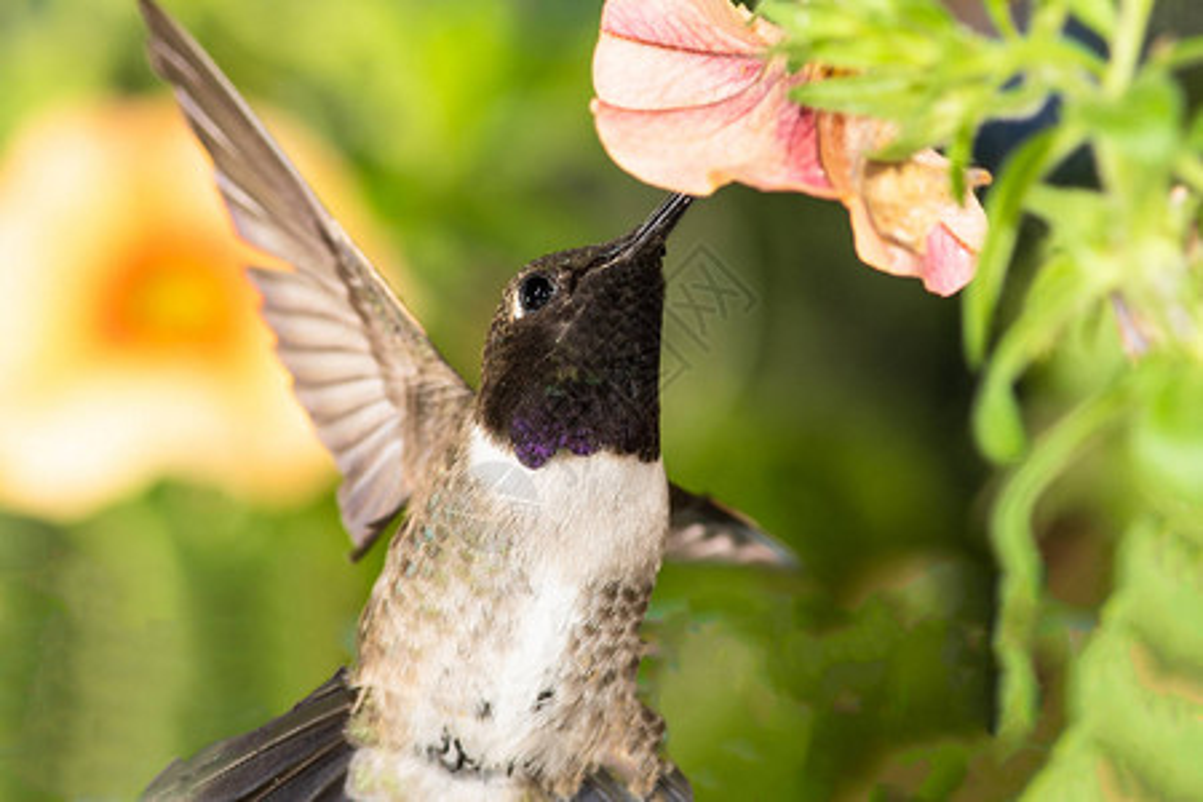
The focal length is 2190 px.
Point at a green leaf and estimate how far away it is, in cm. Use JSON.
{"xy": [1027, 554], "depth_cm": 16.0}
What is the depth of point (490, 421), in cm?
23.5
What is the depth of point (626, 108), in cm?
19.3
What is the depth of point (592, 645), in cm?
23.2
